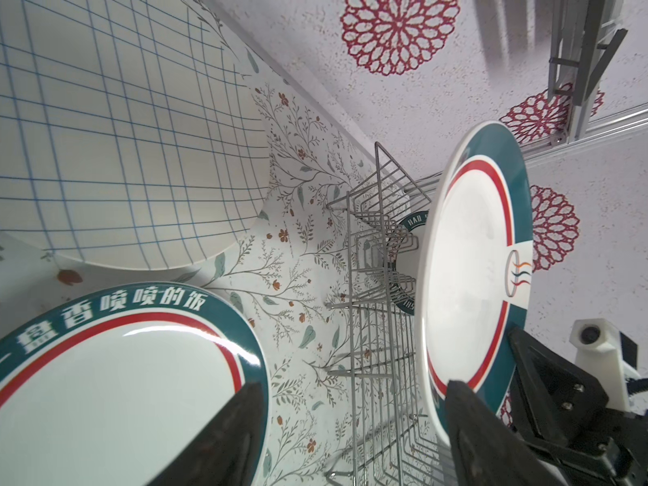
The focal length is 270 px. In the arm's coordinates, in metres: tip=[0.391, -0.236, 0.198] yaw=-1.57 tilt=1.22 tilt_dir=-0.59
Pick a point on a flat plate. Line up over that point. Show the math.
Flat plate: pixel (115, 400)
Spot straight below the gripper: (131, 383)
Offset right in the image ~ -0.006 m
Offset up in the image ~ -0.009 m
Image right, in the arm's axes = (cos(yaw), sin(yaw)) = (cos(-1.57), sin(-1.57)) = (0.001, -1.000)
Image up, in the arm's axes = (-sin(yaw), cos(yaw)) = (1.000, 0.001)
Move = offset right * image right + offset up * image up = -0.006 * (0.001, -1.000) + (-0.009) * (1.000, 0.001) = (-0.009, 0.006) m
Target = tip + move = (0.391, -0.236) + (-0.009, 0.006) = (0.382, -0.230) m
Distance to move = sqrt((-0.009)**2 + 0.006**2) = 0.011 m
Lined up already (within 0.02 m)? 0.011 < 0.02, so yes
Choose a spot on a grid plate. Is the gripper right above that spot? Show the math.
Grid plate: pixel (115, 126)
Spot straight below the gripper: (131, 383)
Offset right in the image ~ -0.061 m
Offset up in the image ~ 0.168 m
Image right, in the arm's axes = (cos(yaw), sin(yaw)) = (cos(-1.57), sin(-1.57)) = (0.001, -1.000)
Image up, in the arm's axes = (-sin(yaw), cos(yaw)) = (1.000, 0.001)
Move = offset right * image right + offset up * image up = -0.061 * (0.001, -1.000) + 0.168 * (1.000, 0.001) = (0.168, 0.061) m
Target = tip + move = (0.391, -0.236) + (0.168, 0.061) = (0.559, -0.175) m
Distance to move = sqrt(0.168**2 + 0.061**2) = 0.179 m
Lined up (within 0.02 m)? 0.179 >= 0.02, so no
